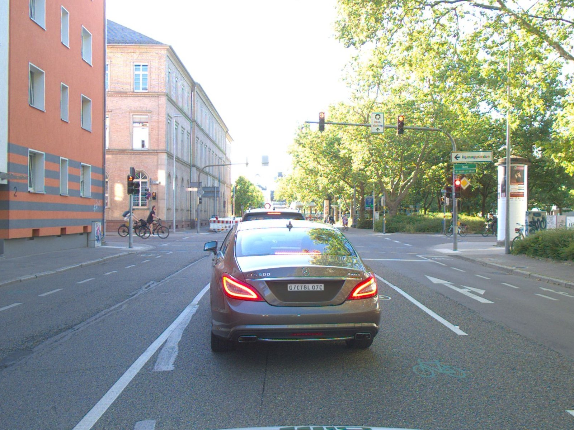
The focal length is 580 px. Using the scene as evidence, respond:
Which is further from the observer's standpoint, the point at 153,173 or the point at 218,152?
the point at 218,152

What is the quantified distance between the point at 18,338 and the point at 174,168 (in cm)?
3786

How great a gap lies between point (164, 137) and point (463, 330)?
128 ft

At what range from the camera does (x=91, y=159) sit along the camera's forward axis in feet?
83.8

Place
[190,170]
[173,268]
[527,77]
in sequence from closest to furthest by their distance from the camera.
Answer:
[173,268], [527,77], [190,170]

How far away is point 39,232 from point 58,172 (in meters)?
2.64

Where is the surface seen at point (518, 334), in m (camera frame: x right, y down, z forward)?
(3.08, 1.51, 7.65)

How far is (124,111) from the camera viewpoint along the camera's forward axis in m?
44.2

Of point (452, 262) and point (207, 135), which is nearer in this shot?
point (452, 262)

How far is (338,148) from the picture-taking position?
67.0 m

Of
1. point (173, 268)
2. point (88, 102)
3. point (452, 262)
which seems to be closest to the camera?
point (173, 268)

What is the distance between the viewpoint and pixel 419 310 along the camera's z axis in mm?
9461

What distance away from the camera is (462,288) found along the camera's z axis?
12587mm

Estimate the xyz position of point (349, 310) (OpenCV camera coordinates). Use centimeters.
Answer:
(61, 89, 564)

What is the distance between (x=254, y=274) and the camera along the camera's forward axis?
5682 millimetres

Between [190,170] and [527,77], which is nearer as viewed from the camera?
[527,77]

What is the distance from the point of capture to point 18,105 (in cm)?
1846

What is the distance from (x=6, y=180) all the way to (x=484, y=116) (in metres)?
37.5

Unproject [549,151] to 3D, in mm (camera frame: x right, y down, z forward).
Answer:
(8285, -1919, 18151)

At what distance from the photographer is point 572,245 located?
698 inches

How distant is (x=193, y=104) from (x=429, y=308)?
49831 millimetres

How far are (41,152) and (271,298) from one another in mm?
17044

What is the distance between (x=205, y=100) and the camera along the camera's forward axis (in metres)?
63.5
